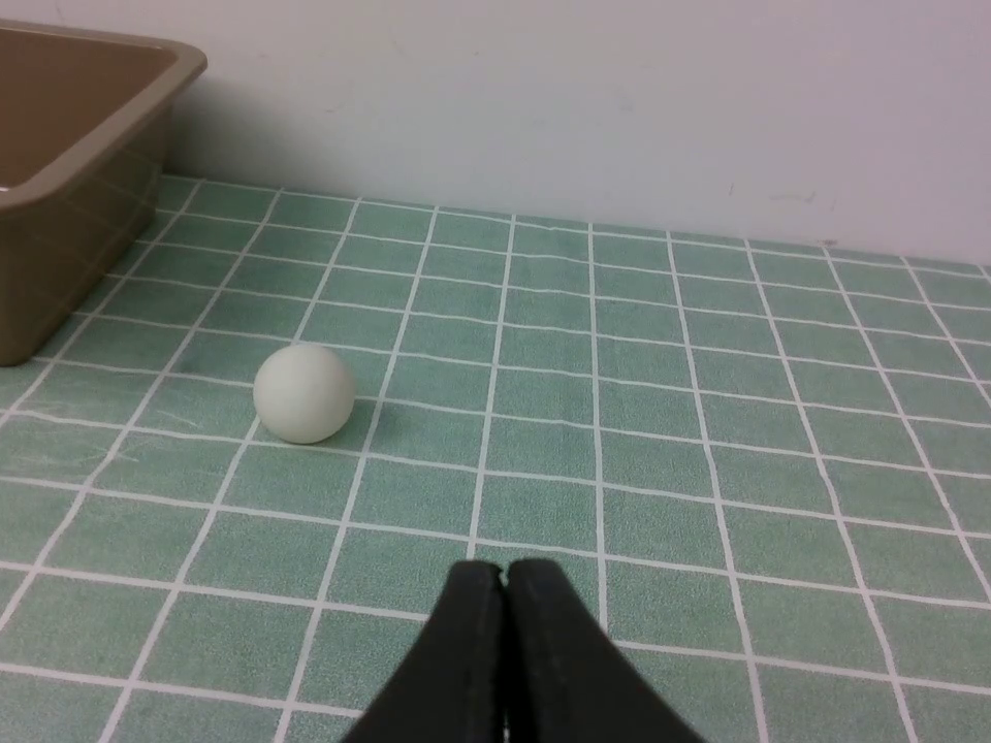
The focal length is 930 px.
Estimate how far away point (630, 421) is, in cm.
42.4
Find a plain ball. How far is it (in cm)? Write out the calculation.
Pixel: (305, 388)
Opposite edges: (253, 394), (355, 394)
Size in pixels = 355 - 253 = 102 px
Actual size ≈ 4.1 cm
Distance = focal length * actual size / size in pixels = 930 * 4.1 / 102 = 37.4 cm
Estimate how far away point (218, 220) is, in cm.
53.3
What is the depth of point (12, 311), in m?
0.382
